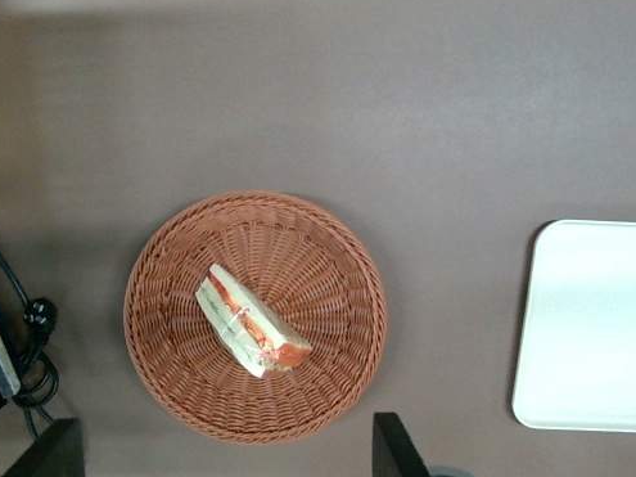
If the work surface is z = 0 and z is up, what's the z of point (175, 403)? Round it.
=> Approximately 2 inches
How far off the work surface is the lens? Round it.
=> Approximately 23 inches
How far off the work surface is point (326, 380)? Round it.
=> Approximately 1 inch
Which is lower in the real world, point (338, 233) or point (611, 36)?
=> Point (611, 36)
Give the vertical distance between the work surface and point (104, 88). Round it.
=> Approximately 0 inches
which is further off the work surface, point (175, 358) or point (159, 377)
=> Point (159, 377)
